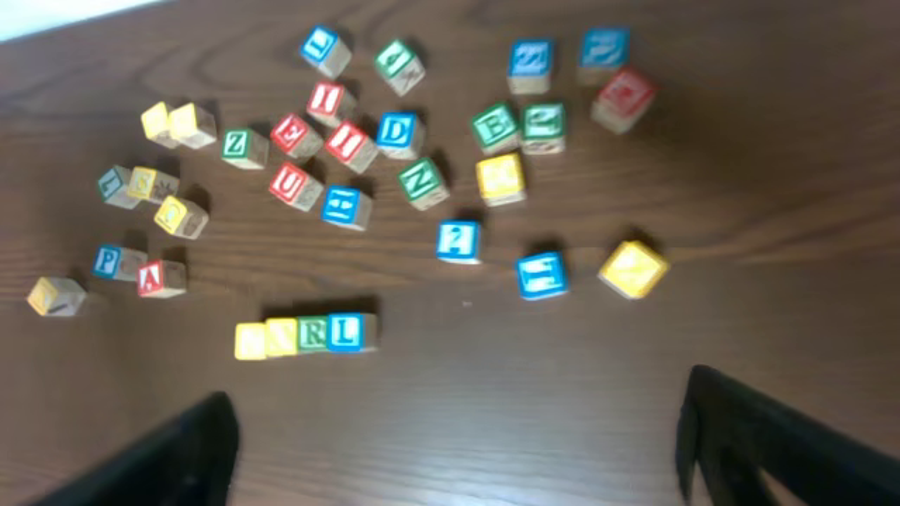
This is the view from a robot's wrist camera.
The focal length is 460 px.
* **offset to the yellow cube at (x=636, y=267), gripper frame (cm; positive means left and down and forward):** [-13.3, 7.3, 21.6]
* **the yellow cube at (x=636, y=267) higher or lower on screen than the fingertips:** higher
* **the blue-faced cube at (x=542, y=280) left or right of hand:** right
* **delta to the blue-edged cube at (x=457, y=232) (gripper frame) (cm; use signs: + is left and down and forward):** [-0.8, 6.4, 25.9]
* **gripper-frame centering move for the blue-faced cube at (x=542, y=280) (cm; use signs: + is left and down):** [-6.9, 8.8]
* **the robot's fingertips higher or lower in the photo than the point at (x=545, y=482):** higher
